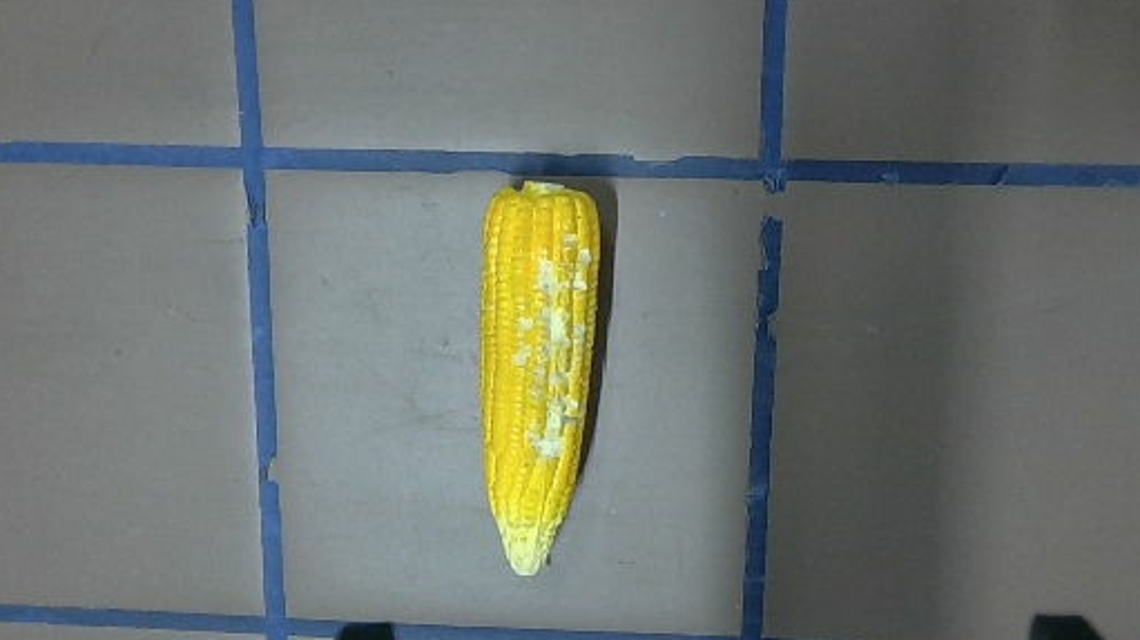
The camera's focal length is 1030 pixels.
Would the corn @ 540,226 make it through a 1.1 in-wide passage? True or false?
False

what is distance of the corn @ 540,226 to the camera
Approximately 17.1 in

How big is the corn @ 540,226 along its longest side?
Approximately 7.2 in

